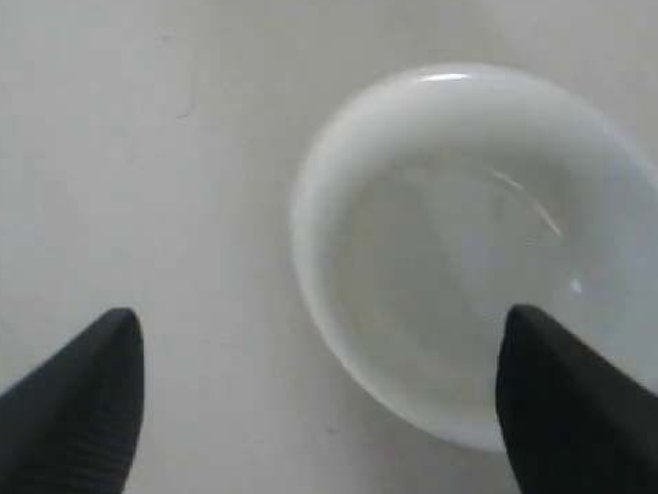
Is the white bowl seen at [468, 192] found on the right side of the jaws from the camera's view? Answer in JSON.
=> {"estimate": true}
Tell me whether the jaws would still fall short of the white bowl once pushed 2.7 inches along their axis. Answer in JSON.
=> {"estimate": true}
